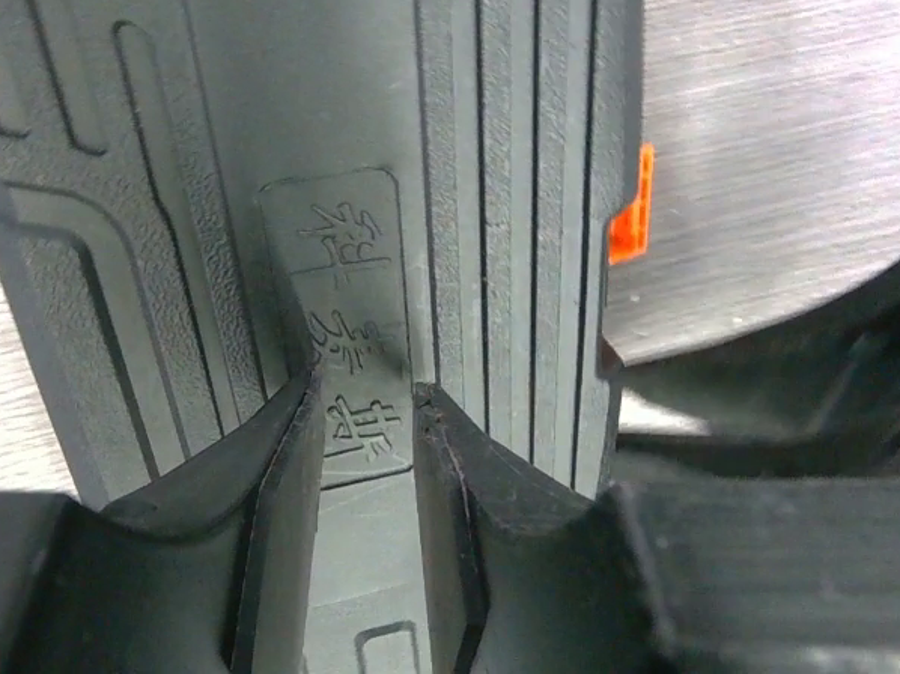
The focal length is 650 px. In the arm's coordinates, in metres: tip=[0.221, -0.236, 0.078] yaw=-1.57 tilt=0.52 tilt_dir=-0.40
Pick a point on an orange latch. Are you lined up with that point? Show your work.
Orange latch: at (634, 241)
Going straight down, the gripper lands at: (358, 389)
Offset right in the image: about 0.105 m
Offset up in the image: about 0.014 m
Image right, in the arm's axes = (cos(yaw), sin(yaw)) = (cos(-1.57), sin(-1.57)) = (0.001, -1.000)
Image up, in the arm's axes = (-sin(yaw), cos(yaw)) = (1.000, 0.001)
Move = offset right * image right + offset up * image up = 0.105 * (0.001, -1.000) + 0.014 * (1.000, 0.001) = (0.014, -0.105) m
Goal = tip + move = (0.221, -0.236) + (0.014, -0.105) = (0.235, -0.341) m
Distance to move = sqrt(0.014^2 + (-0.105)^2) = 0.106 m
Lined up (within 0.02 m)? 0.106 >= 0.02, so no
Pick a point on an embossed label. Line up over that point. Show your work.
Embossed label: at (333, 221)
Going straight down, the gripper lands at: (358, 389)
Offset right in the image: about -0.006 m
Offset up in the image: about 0.041 m
Image right, in the arm's axes = (cos(yaw), sin(yaw)) = (cos(-1.57), sin(-1.57)) = (0.001, -1.000)
Image up, in the arm's axes = (-sin(yaw), cos(yaw)) = (1.000, 0.001)
Move = offset right * image right + offset up * image up = -0.006 * (0.001, -1.000) + 0.041 * (1.000, 0.001) = (0.041, 0.006) m
Goal = tip + move = (0.221, -0.236) + (0.041, 0.006) = (0.262, -0.230) m
Distance to move = sqrt(0.041^2 + 0.006^2) = 0.041 m
Lined up before moving (within 0.02 m)? 0.041 >= 0.02, so no
